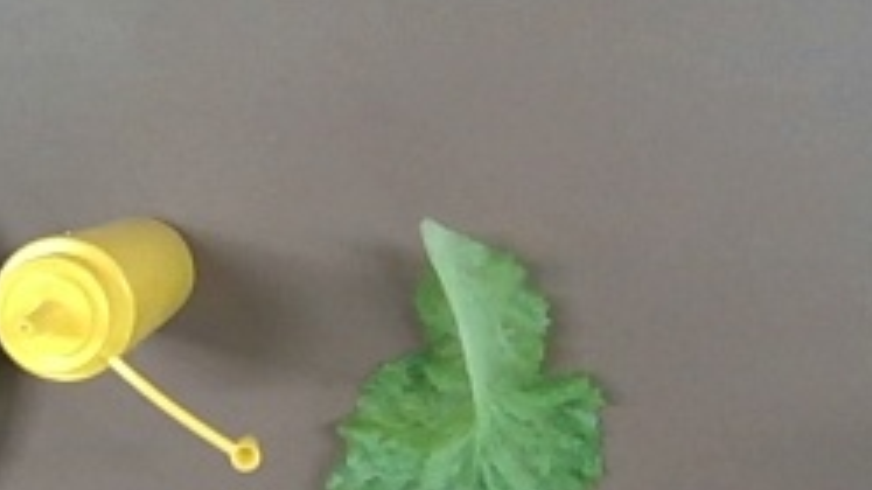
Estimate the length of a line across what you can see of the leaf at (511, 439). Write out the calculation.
Physical span: about 10.6 cm
Edges: (370, 382), (597, 475)
Span in pixels = sqrt((597 - 370)^2 + (475 - 382)^2) = 245 px
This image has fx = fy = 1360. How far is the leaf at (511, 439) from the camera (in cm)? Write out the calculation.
Distance from the camera = focal length * physical span / span in pixels = 1360 * 10.6 / 245 = 58.8 cm
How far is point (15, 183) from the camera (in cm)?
57.5
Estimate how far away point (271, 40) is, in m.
0.561
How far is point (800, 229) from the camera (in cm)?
57.2
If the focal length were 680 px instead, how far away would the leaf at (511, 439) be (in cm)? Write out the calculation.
Distance from the camera = focal length * physical span / span in pixels = 680 * 10.6 / 245 = 29.4 cm
